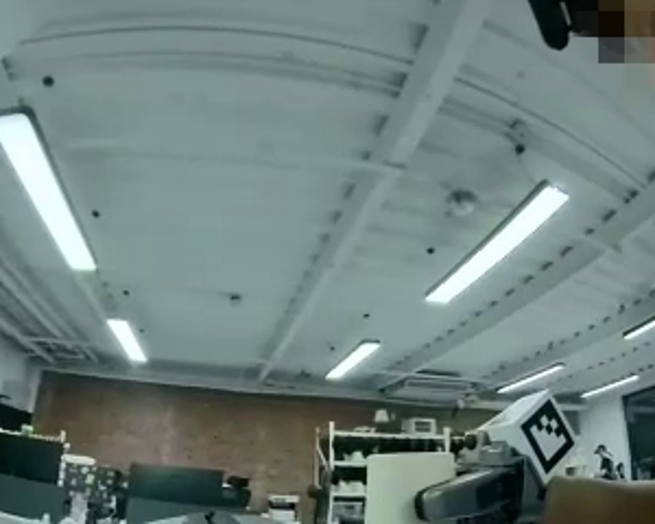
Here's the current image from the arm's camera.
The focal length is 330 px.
Query: Give me the range from the camera to pixel (29, 234). Report lengths in metres. Tell me briefly.
Result: It's about 2.01 m away.
Query: Give me the range from the camera to pixel (167, 88). Report lengths in metres. Tell me briefly.
Result: It's about 1.50 m away.
Query: Give me the range from the camera to pixel (400, 201). Report lengths in metres. Tell me briefly.
Result: It's about 2.39 m away.
Query: Give me the range from the camera to pixel (280, 439). Report lengths in metres. Tell me briefly.
Result: It's about 4.14 m away.
Query: Give me the range from the camera to pixel (195, 505). Report lengths in metres. Tell me briefly.
Result: It's about 1.48 m away.
